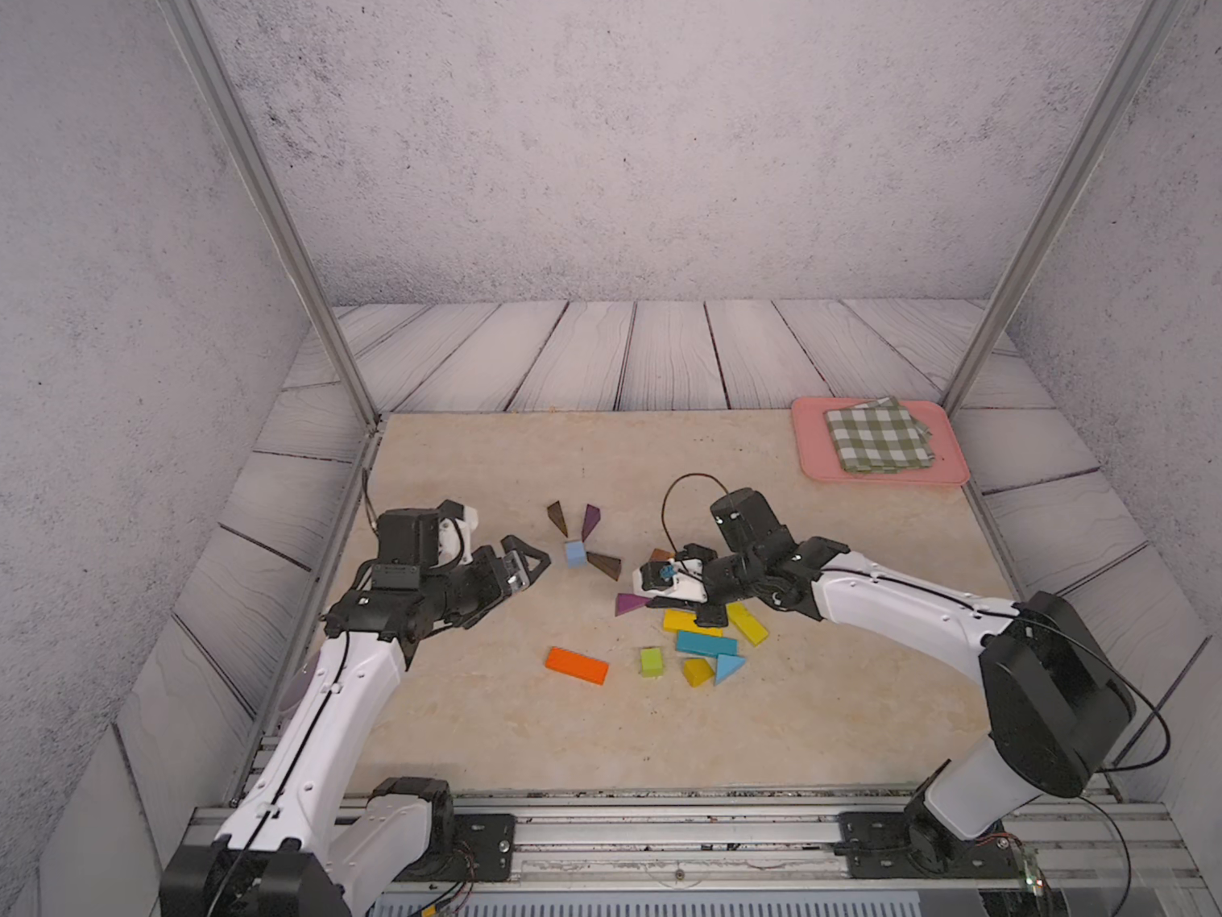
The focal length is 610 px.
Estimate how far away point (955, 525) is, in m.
1.067
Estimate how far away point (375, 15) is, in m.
0.763
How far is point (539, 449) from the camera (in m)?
1.187
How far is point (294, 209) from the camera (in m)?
0.948
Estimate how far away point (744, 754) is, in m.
0.821
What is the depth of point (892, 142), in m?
0.878
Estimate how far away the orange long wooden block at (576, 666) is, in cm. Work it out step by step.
Endpoints: (546, 657), (605, 674)
Actual size ~ 9.2 cm
Apparent size = sqrt((605 - 546)**2 + (674 - 657)**2) = 61 px
Distance from the camera = focal length * actual size / apparent size = 610 * 9.2 / 61 = 92.0 cm
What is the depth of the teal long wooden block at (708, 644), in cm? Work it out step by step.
Endpoints: (674, 641), (741, 647)
Actual size ~ 10.1 cm
Apparent size = sqrt((741 - 674)**2 + (647 - 641)**2) = 67 px
Distance from the camera = focal length * actual size / apparent size = 610 * 10.1 / 67 = 92.0 cm
